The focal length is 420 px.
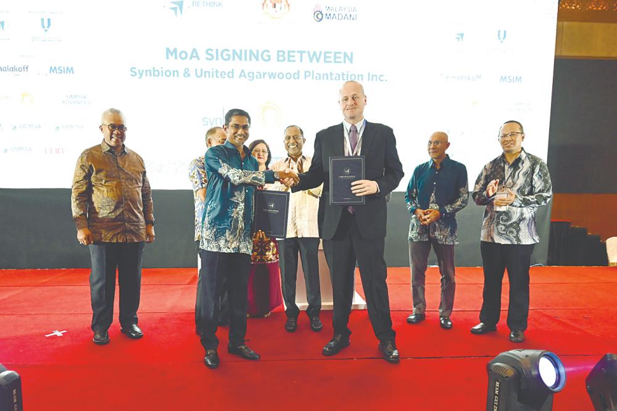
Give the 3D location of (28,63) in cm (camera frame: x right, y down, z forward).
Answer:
(-353, -178, 527)

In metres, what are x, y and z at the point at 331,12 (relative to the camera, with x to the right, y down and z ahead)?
(0.29, -2.48, 5.39)

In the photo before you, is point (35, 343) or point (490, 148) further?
point (490, 148)

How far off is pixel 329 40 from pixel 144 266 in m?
3.95

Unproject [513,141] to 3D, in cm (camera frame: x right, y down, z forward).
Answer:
(149, -46, 304)

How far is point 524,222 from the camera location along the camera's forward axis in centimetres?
302

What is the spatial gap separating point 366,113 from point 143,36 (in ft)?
9.87

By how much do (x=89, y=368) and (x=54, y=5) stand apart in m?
4.75

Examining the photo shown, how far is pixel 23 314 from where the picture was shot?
12.2 feet

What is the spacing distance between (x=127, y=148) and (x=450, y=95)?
426 cm

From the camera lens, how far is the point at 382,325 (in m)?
2.75

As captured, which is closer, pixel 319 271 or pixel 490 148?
pixel 319 271

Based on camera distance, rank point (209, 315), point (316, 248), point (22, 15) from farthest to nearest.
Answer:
point (22, 15) → point (316, 248) → point (209, 315)

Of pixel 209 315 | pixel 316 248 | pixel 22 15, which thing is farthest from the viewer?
pixel 22 15

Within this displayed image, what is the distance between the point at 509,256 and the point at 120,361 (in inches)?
110

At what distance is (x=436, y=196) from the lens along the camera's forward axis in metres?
3.37

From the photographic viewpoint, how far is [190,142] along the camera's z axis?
5395mm

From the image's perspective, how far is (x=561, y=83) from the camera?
256 inches

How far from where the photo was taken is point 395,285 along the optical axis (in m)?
4.95

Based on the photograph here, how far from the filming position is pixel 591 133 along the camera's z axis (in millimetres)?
6527

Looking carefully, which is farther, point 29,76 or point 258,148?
point 29,76

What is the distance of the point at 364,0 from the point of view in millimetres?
5418

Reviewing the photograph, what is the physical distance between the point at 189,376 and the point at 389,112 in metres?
4.21
